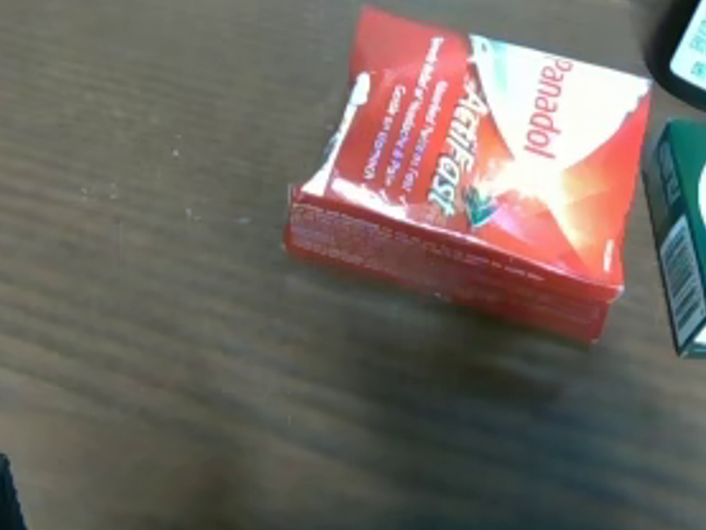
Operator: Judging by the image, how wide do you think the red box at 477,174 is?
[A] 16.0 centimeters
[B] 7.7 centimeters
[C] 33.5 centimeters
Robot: [B] 7.7 centimeters
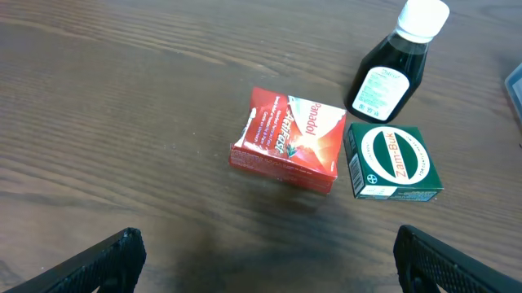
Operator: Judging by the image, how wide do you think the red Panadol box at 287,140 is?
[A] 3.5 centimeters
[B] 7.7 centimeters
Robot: [B] 7.7 centimeters
